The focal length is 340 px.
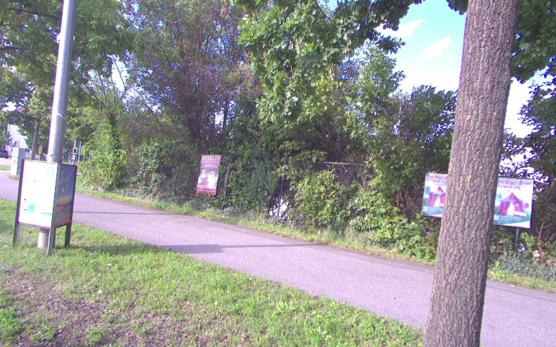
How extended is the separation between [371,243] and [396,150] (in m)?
2.03

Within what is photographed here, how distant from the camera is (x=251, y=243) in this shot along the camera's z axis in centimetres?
689

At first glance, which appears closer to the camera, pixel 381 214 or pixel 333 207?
pixel 381 214

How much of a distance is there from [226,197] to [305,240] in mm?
3289

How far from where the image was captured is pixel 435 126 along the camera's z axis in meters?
6.80

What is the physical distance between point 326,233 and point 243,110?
436 centimetres

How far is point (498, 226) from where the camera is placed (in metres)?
1.88

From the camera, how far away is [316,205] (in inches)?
315

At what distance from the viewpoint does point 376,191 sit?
24.3 feet

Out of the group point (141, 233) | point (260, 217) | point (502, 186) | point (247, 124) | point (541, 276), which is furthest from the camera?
point (247, 124)

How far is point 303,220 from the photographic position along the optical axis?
841 centimetres

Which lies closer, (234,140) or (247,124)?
(247,124)

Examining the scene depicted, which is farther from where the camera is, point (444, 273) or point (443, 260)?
point (443, 260)

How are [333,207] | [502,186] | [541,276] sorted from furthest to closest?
1. [333,207]
2. [541,276]
3. [502,186]

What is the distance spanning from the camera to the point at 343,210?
7.84 m

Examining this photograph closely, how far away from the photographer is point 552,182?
20.6ft

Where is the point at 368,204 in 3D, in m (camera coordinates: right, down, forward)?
(2.06, 0.68, 7.56)

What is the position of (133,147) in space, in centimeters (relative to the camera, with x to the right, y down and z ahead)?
(-649, -111, 1558)

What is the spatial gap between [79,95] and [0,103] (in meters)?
25.3

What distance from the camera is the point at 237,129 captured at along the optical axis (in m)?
10.1

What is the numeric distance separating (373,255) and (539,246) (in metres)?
3.01

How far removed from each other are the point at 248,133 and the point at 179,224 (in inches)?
131

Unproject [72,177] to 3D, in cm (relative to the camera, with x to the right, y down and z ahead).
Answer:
(-313, 7, 528)
